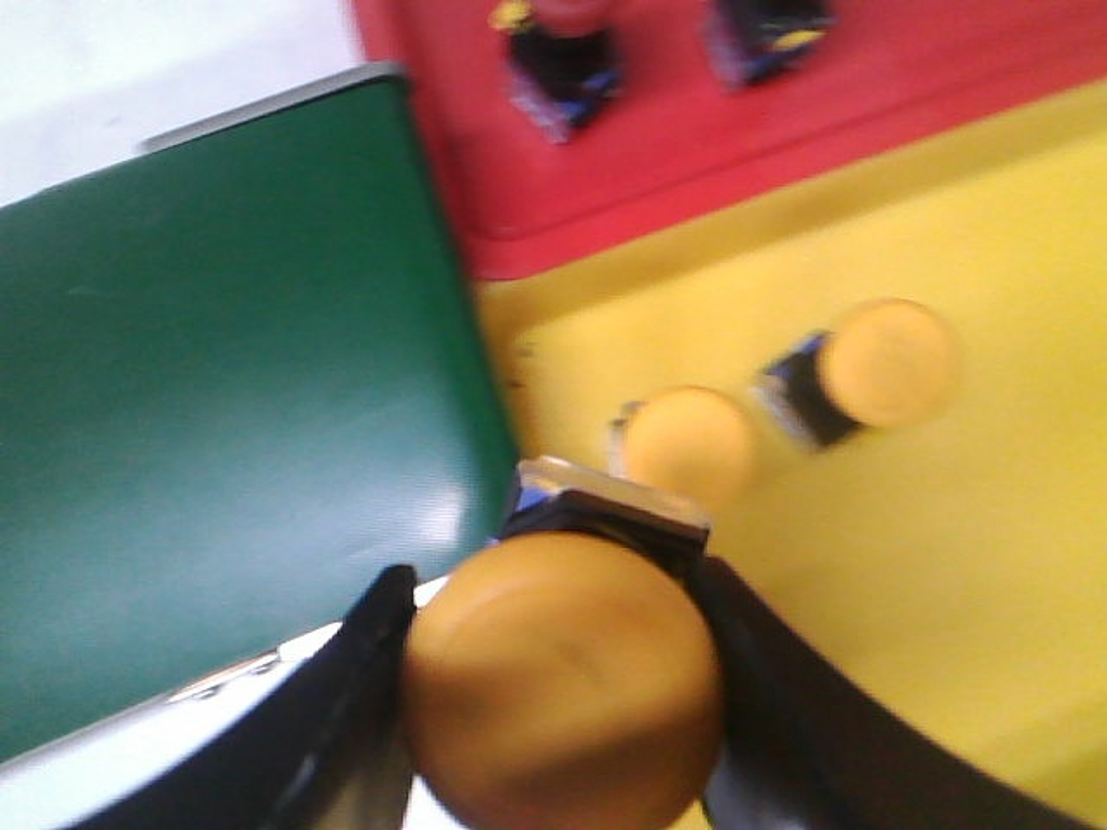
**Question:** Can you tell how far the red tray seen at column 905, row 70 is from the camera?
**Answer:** around 33.4cm

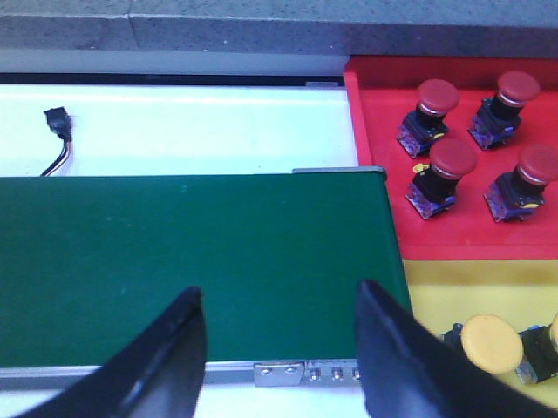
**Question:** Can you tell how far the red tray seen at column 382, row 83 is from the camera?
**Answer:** around 49.2cm

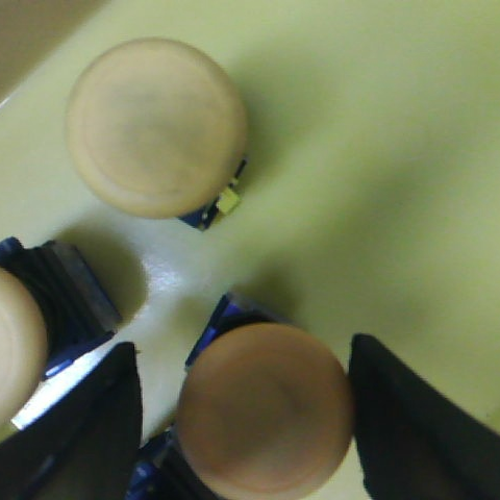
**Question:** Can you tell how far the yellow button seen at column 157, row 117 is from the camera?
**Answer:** around 10.9cm

